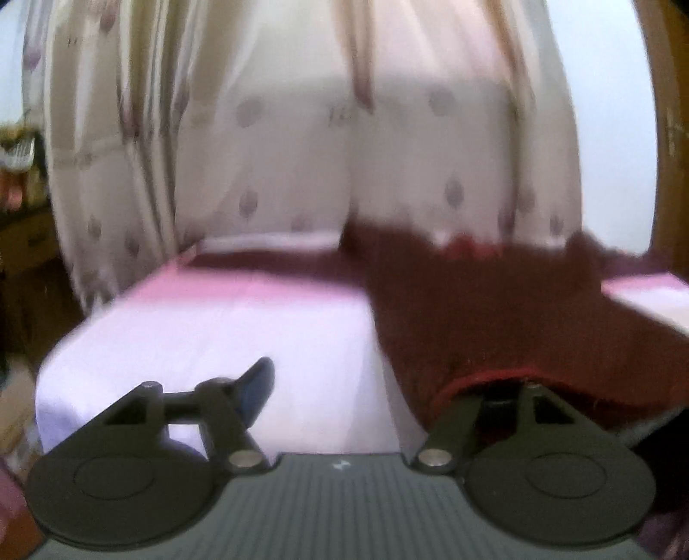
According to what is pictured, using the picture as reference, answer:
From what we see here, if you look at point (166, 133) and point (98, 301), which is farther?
point (98, 301)

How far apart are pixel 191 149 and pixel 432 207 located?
60.3cm

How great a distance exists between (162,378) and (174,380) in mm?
15

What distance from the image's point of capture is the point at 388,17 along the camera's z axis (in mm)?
571

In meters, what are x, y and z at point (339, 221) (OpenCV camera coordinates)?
(-0.010, -0.147, 0.781)

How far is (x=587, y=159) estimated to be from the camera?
2.153 feet

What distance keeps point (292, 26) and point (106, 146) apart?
59.0 cm

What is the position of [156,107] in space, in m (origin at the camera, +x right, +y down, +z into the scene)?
(-0.445, -0.416, 0.593)

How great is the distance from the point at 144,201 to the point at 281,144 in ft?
1.239

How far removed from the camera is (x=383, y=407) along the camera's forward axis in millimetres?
251

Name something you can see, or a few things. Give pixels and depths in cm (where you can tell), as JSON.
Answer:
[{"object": "cream curtain", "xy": [344, 129], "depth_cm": 68.9}, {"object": "dark red knitted sweater", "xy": [495, 310]}]

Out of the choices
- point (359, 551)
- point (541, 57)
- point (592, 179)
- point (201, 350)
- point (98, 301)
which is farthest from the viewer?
point (98, 301)

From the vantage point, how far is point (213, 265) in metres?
0.609

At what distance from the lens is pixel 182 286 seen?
0.521m

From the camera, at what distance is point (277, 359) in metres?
0.322

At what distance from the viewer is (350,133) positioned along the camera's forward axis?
0.692m

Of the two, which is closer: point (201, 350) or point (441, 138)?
point (201, 350)

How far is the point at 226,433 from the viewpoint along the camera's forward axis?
0.067 m
